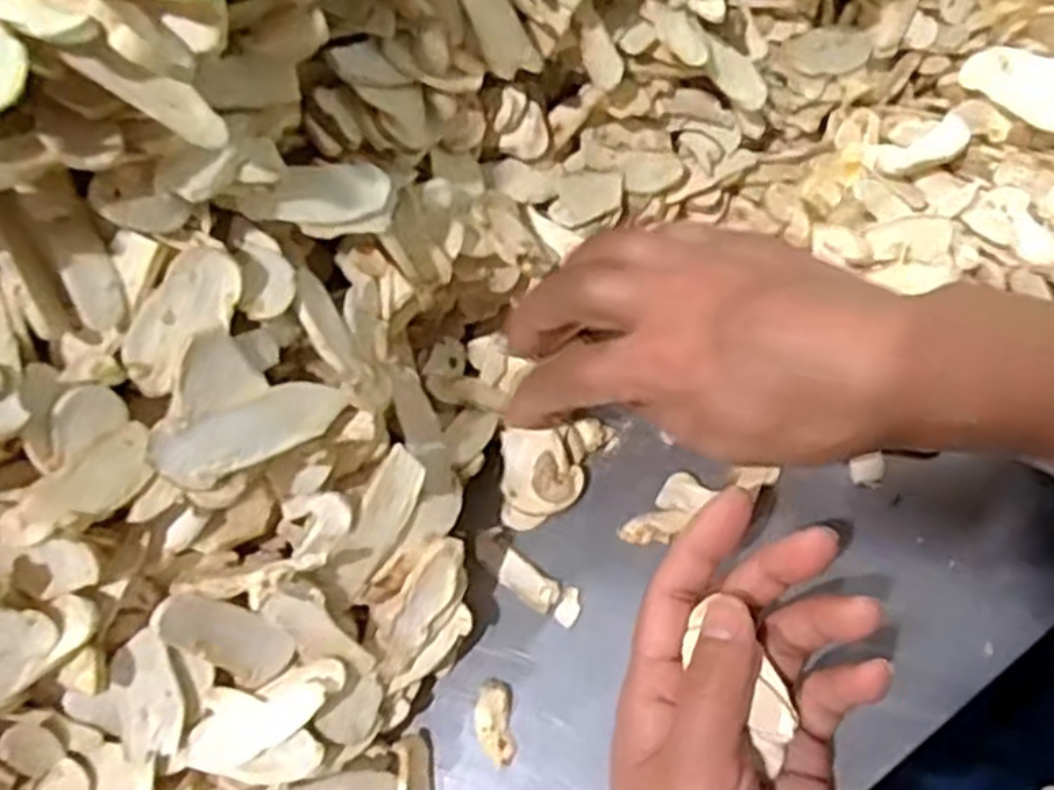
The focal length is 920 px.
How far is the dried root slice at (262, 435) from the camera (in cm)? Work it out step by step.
Opposite edges: (160, 473), (346, 392)
True size ≈ 6.3 cm
Apparent size = sqrt((346 - 160)^2 + (473 - 392)^2) = 203 px
Depth = focal length * true size / apparent size = 920 * 6.3 / 203 = 28.6 cm
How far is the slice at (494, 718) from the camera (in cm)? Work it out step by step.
Opposite edges: (494, 678), (498, 767)
True size ≈ 3.5 cm
Apparent size = sqrt((498 - 494)^2 + (767 - 678)^2) = 89 px
Depth = focal length * true size / apparent size = 920 * 3.5 / 89 = 36.2 cm
